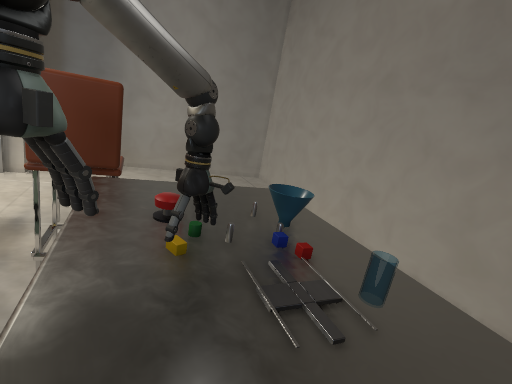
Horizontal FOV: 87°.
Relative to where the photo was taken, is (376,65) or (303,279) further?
(376,65)

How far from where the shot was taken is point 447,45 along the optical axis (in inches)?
91.68

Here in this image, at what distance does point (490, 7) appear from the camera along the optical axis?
205.7 cm

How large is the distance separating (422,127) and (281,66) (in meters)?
3.224

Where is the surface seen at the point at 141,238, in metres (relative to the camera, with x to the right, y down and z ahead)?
(-0.297, 0.120, 0.704)

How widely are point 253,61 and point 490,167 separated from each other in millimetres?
4014

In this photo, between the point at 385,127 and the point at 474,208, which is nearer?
the point at 474,208

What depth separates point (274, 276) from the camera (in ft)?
2.109

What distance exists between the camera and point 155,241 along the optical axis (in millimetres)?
702

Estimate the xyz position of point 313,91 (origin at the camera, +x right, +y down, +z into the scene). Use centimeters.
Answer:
(85.8, -149.9, 405.6)

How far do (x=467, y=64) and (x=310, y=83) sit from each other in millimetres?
2232

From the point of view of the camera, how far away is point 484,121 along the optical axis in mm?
2051

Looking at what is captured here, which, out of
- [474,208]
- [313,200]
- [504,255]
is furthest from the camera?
[313,200]

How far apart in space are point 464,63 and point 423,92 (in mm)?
357

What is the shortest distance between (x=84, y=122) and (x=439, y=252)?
106.55 inches

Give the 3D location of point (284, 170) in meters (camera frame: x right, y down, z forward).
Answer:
(0.492, -0.371, 4.697)

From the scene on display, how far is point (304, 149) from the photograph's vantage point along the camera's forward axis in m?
4.184

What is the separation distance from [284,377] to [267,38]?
5383 mm

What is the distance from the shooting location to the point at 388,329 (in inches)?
20.96

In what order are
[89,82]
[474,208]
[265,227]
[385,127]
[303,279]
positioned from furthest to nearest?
[385,127], [474,208], [89,82], [265,227], [303,279]

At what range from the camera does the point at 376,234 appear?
9.464 ft

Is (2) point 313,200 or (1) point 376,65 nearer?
(1) point 376,65

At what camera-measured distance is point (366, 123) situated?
3094 millimetres
